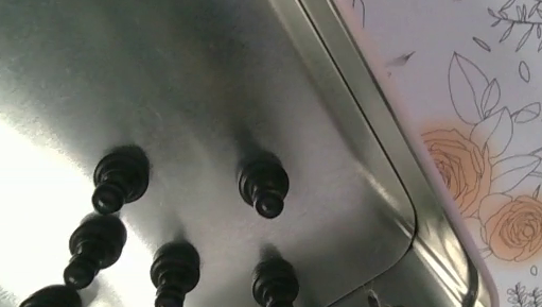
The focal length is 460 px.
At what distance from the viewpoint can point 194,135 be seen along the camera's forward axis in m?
0.141

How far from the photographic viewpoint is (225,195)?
0.147m

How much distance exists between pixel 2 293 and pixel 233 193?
3.20 inches

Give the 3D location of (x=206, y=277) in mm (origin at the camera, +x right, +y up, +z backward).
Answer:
(-22, -42, -154)

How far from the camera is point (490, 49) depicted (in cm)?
14.7

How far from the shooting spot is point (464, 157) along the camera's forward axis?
156 mm

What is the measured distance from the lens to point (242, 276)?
15.5cm

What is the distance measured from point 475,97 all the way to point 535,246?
2.61 inches

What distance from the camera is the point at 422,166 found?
0.151 meters

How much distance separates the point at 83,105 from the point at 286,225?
0.072 metres

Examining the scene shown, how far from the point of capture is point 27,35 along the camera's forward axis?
130 mm

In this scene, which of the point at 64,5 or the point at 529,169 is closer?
the point at 64,5

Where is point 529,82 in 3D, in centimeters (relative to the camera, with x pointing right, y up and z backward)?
(8.8, 2.4, -15.1)

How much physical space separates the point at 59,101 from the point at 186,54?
0.039 meters

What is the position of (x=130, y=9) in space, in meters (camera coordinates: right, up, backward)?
(-0.039, 0.040, -0.130)

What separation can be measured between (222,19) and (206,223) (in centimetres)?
6.3

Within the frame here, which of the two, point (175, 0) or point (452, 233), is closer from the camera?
point (175, 0)

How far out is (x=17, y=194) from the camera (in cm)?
14.1

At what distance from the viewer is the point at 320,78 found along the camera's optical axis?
14.0 cm

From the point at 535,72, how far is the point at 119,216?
145mm
